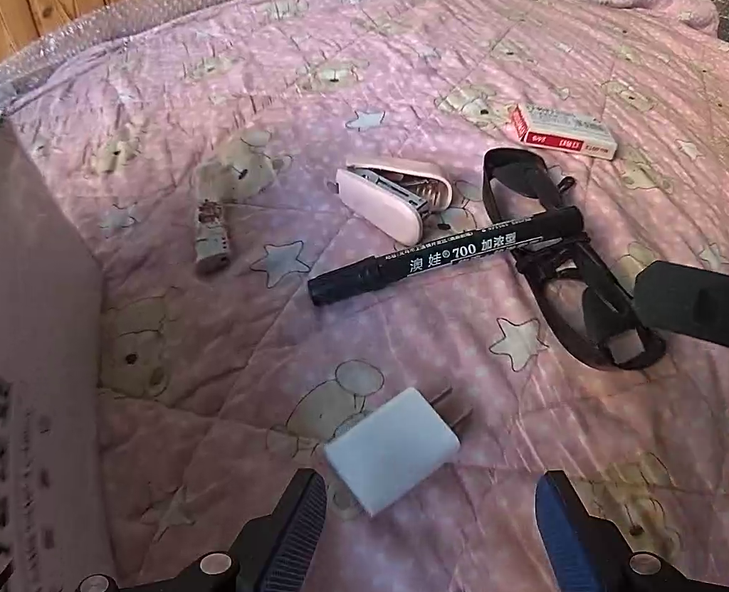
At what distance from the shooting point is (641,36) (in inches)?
17.80

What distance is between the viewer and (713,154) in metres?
0.291

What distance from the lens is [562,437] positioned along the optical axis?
0.163 m

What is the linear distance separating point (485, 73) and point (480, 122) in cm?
8.5

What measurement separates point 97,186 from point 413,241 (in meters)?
0.230

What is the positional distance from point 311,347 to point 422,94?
0.220m

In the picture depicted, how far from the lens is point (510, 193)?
0.790ft

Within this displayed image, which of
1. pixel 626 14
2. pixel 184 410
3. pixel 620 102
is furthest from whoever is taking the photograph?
pixel 626 14

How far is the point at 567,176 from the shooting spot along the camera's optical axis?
0.246 m

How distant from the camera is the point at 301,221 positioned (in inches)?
9.17

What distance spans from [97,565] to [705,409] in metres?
0.285

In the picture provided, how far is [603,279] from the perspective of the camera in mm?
182

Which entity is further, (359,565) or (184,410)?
(184,410)

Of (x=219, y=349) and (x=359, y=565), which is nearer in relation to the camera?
(x=359, y=565)

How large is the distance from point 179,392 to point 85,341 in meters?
0.057

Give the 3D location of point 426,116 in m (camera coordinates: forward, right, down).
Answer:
(0.288, 0.039, -0.128)

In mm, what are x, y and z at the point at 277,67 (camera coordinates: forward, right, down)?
(338, -81, -199)

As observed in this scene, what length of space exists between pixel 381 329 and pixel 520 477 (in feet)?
0.287

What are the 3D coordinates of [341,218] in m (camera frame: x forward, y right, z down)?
(0.233, -0.013, -0.042)

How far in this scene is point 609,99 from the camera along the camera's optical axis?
32.3cm

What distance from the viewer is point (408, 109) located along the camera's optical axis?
293 millimetres

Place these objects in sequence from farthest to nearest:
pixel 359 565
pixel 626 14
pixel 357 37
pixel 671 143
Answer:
pixel 626 14, pixel 357 37, pixel 671 143, pixel 359 565
